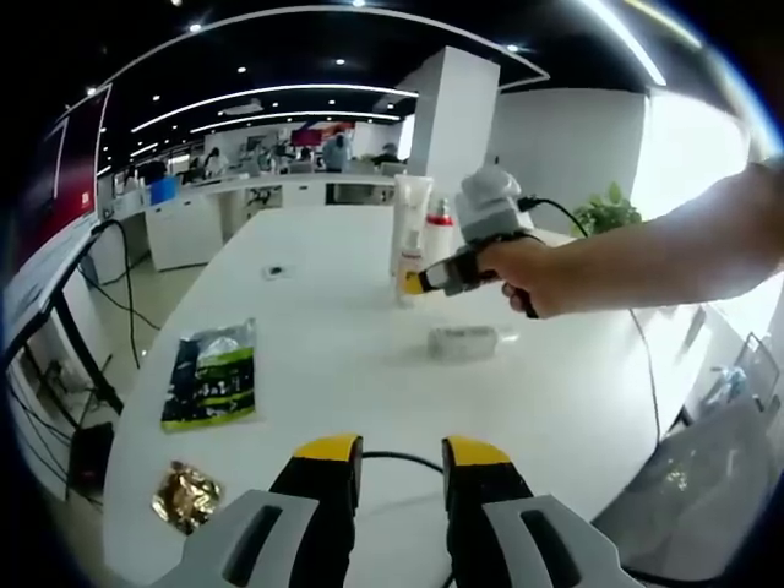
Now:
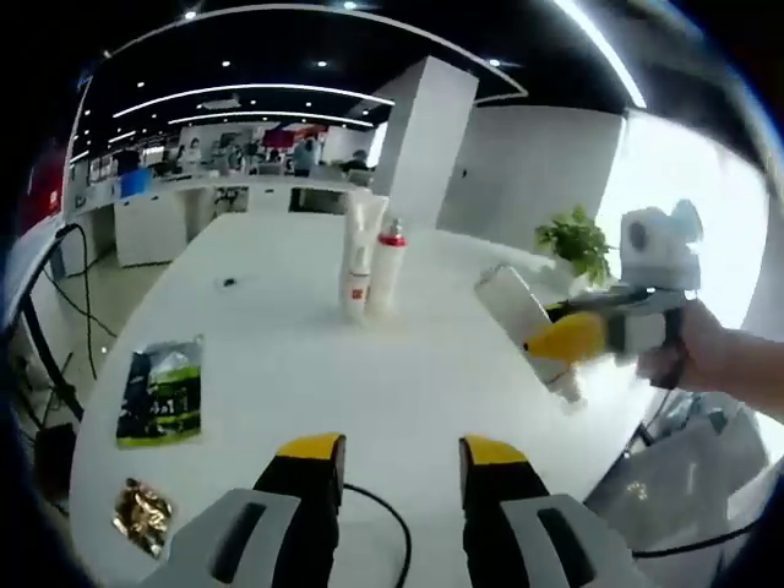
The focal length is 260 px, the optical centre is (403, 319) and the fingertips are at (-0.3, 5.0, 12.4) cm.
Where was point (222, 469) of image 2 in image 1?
[275, 448]
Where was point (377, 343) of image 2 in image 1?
[429, 325]
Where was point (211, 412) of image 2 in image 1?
[264, 392]
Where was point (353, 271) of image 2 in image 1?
[405, 253]
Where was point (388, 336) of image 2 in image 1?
[439, 317]
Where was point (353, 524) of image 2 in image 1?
[405, 502]
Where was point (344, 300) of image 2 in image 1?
[396, 283]
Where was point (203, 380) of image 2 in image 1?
[257, 361]
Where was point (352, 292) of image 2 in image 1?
[405, 274]
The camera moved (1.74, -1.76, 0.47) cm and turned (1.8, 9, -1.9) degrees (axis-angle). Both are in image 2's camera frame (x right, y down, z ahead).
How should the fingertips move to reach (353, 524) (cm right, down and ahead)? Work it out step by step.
Same point in image 1: (405, 502)
Lens distortion: too large to triangulate
Estimated depth: about 15.5 cm
Right of the camera: about -4.0 cm
Down from the camera: about 16.2 cm
From the fingertips = (right, down, depth) - fingertips = (-4.0, 16.2, 15.5) - (-0.3, 5.0, 12.4) = (-3.7, 11.2, 3.1) cm
Between the fingers? no
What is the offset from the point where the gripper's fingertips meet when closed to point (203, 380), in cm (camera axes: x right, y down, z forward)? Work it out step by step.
Same point in image 1: (257, 361)
Lens distortion: too large to triangulate
Estimated depth: about 22.1 cm
Right of the camera: about -22.3 cm
Down from the camera: about 6.8 cm
From the fingertips = (right, down, depth) - fingertips = (-22.3, 6.8, 22.1) - (-0.3, 5.0, 12.4) = (-22.0, 1.8, 9.7) cm
Between the fingers? no
